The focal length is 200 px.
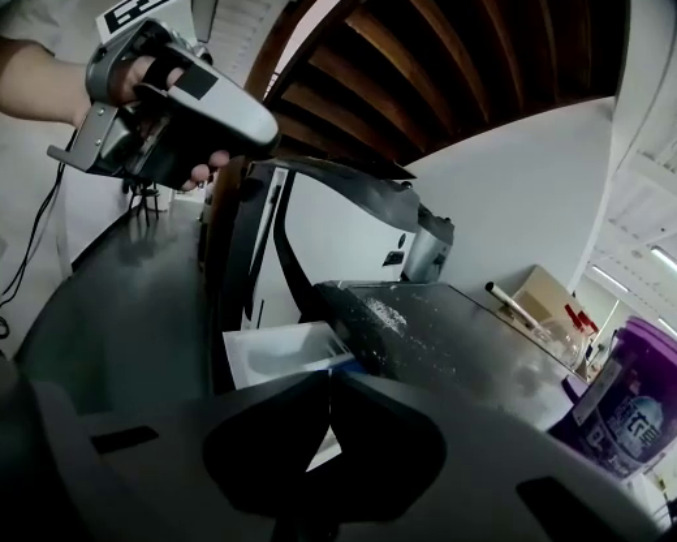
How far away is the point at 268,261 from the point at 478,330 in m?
0.589

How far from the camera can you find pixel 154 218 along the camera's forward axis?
7.973ft

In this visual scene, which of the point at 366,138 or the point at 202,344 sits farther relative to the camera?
the point at 366,138

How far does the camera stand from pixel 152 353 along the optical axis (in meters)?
0.774

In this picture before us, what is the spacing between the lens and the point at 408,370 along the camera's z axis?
6.99 inches

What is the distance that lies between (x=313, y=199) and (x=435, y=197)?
4.486 ft

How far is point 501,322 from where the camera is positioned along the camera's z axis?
0.455 meters

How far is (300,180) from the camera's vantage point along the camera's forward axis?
52.5cm

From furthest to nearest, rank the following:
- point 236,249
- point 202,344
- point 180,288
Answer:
1. point 180,288
2. point 202,344
3. point 236,249

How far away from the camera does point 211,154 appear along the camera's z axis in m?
0.124

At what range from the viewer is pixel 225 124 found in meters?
0.099

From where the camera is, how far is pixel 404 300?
344 millimetres

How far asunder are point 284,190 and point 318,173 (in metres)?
0.124

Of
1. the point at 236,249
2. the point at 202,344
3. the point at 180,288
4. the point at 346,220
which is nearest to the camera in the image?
the point at 346,220

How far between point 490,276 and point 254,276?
1.491 m

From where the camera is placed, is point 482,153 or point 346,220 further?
point 482,153

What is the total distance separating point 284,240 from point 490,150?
159.7cm

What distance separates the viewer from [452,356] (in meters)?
0.227

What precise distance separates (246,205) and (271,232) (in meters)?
0.211

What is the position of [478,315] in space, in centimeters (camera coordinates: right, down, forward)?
(35.0, 11.0, 43.0)

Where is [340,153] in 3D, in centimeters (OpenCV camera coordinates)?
(2.2, -100.0, 153.5)

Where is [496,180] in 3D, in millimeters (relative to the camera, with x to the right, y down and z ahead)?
(1128, -646, 1129)

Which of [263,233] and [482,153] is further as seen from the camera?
[482,153]
